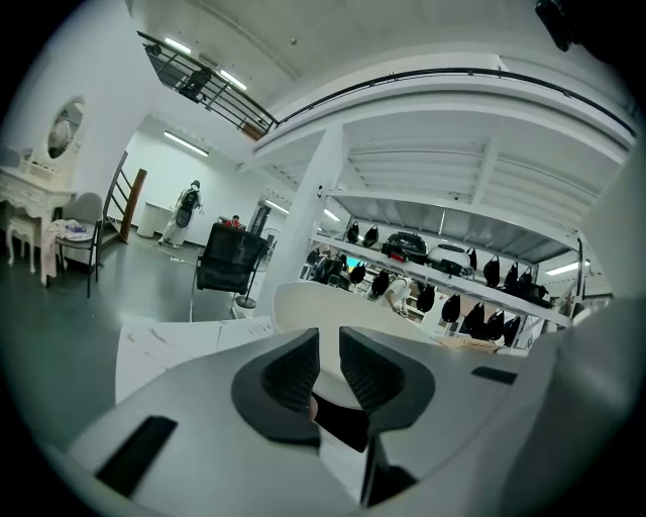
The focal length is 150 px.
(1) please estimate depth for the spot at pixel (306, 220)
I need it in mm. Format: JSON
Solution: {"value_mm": 1335}
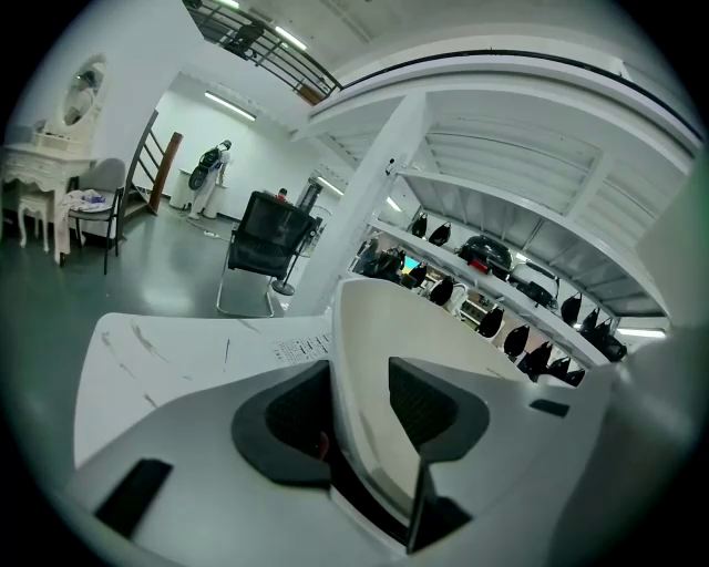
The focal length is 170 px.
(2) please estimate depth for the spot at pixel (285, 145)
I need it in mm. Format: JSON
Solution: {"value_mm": 3043}
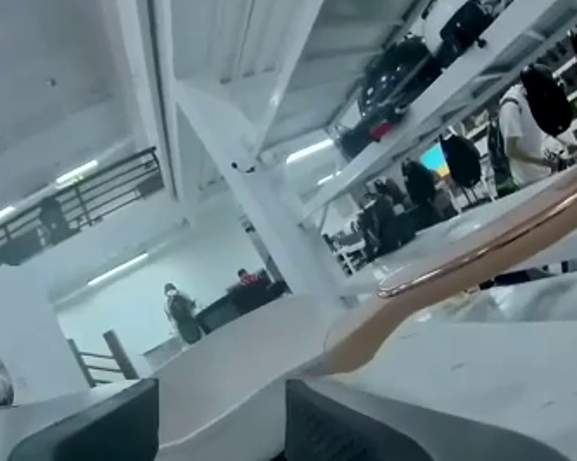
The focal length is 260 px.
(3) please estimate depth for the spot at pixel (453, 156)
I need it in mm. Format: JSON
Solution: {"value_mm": 1168}
